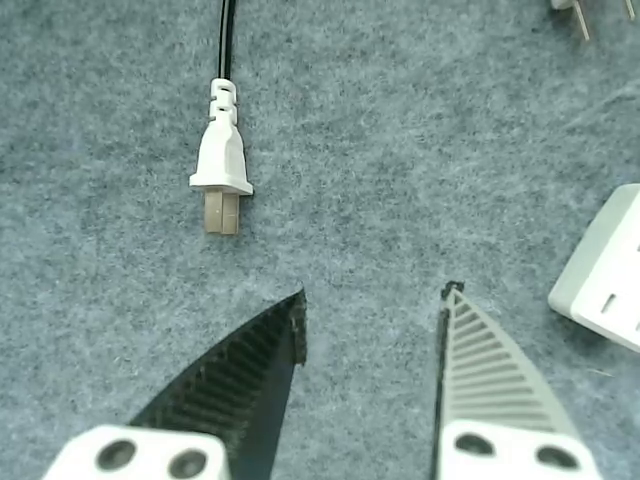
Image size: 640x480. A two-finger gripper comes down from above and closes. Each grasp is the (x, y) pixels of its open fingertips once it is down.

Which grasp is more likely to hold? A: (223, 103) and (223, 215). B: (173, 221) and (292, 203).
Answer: B

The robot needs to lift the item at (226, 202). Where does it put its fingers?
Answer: [[170, 169], [277, 151]]

